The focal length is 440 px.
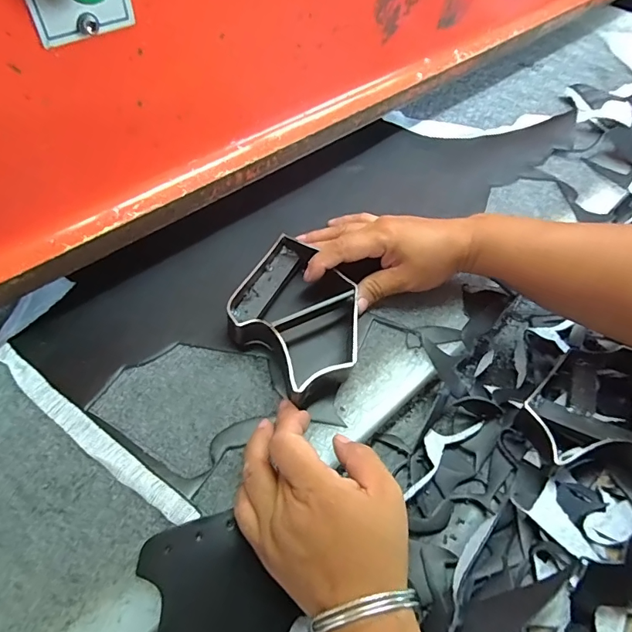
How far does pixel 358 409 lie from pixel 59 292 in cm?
27.8

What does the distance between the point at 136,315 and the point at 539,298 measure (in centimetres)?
34.5

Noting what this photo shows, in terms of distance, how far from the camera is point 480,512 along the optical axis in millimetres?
349

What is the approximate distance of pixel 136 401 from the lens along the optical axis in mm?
339

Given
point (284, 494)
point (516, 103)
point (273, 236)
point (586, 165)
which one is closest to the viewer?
point (284, 494)

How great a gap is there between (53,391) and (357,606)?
261 millimetres

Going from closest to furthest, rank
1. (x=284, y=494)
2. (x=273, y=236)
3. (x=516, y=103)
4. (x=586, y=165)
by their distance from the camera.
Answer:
(x=284, y=494) → (x=273, y=236) → (x=586, y=165) → (x=516, y=103)

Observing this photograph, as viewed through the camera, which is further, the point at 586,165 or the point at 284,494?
the point at 586,165

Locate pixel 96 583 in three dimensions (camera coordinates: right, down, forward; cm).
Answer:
(-13.6, 16.6, 27.1)

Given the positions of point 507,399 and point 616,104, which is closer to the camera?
point 507,399

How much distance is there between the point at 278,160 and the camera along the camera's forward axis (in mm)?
433

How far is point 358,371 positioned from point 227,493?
0.14 m

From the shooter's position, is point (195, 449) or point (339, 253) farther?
point (339, 253)

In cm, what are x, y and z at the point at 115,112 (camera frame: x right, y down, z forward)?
(-14.5, -14.7, 31.3)

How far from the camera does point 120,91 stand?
1.005 ft

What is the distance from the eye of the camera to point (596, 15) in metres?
0.83

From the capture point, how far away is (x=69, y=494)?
0.30 metres

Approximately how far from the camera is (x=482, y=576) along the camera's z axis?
31.0 centimetres

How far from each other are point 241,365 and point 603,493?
0.968 feet

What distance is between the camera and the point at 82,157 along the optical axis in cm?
31.8

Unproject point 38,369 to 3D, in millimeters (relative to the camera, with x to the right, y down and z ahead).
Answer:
(-219, 42, 341)

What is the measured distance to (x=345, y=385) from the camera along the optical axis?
36.5 cm

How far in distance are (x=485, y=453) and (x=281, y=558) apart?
197 mm
